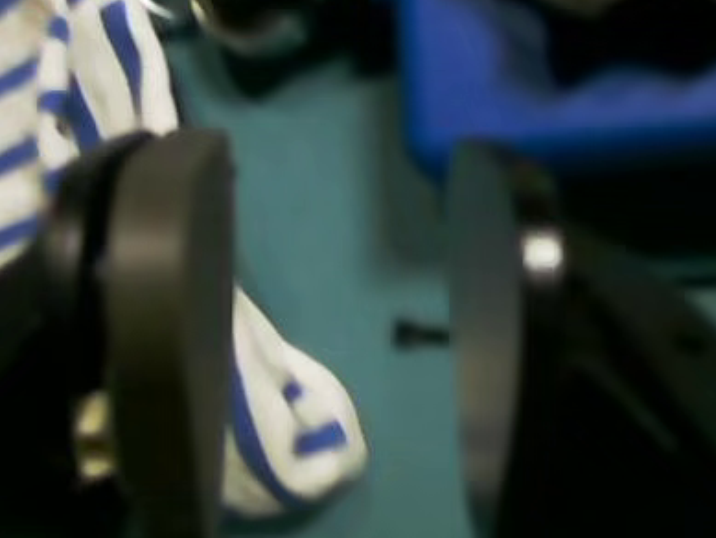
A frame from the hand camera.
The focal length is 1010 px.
farther from camera: point (586, 369) or point (345, 113)? Answer: Point (345, 113) is farther.
Need to know the nearer one: point (251, 365) or point (692, 159). Answer: Pretty sure it's point (692, 159).
quick q: point (683, 74) farther from cam than point (416, 378)? Yes or no? Answer: no
How far does point (284, 391) lie from the point of view of this shot in cm? Answer: It's roughly 22.2 centimetres from the lens.
If you stretched a string from point (345, 113) straight to point (692, 159), how long would it be in cm? Answer: 8.2 centimetres
